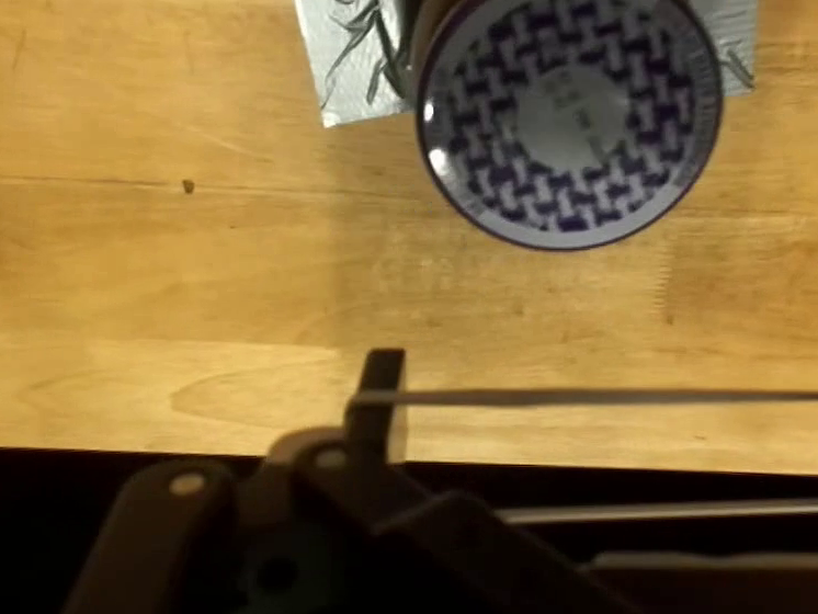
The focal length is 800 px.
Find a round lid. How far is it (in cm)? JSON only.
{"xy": [571, 72], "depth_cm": 17.2}
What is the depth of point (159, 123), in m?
0.31
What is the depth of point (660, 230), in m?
0.34
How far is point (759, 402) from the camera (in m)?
0.39
